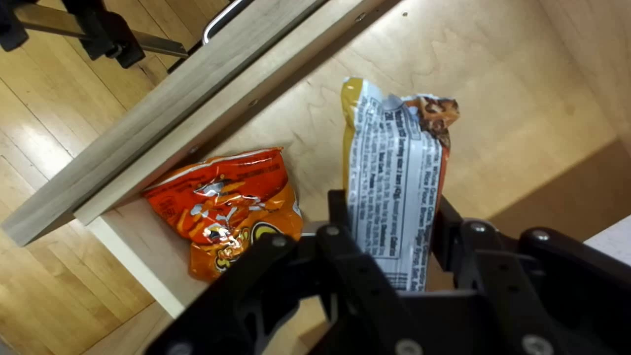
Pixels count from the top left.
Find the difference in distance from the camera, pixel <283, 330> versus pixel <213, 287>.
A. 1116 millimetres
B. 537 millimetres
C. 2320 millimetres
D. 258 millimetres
D
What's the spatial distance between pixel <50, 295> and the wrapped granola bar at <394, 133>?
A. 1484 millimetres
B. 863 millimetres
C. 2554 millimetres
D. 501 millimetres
A
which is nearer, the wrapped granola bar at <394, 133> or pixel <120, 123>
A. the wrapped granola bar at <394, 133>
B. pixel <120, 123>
A
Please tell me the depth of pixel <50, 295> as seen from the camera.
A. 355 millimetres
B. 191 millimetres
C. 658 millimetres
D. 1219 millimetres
D
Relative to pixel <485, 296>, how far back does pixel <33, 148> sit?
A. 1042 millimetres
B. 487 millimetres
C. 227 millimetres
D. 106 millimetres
A
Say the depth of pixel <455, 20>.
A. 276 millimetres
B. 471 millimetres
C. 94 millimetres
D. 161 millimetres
A
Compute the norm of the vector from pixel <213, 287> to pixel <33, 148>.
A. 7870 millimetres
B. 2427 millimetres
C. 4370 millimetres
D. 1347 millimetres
D
